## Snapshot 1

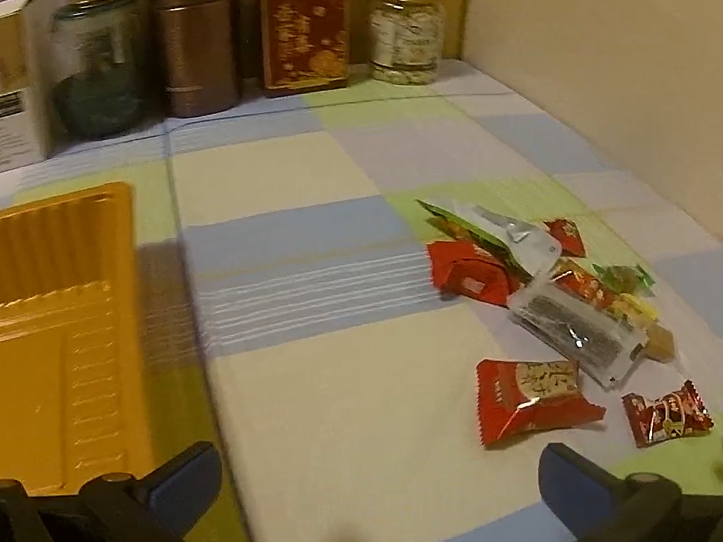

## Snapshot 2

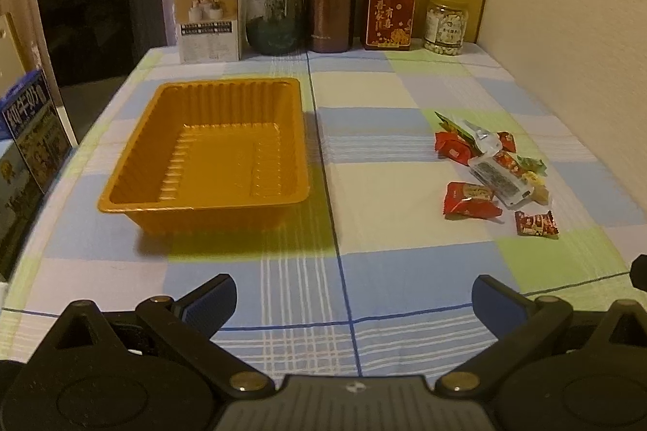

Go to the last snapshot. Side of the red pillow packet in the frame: right.
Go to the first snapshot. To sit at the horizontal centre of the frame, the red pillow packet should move left.
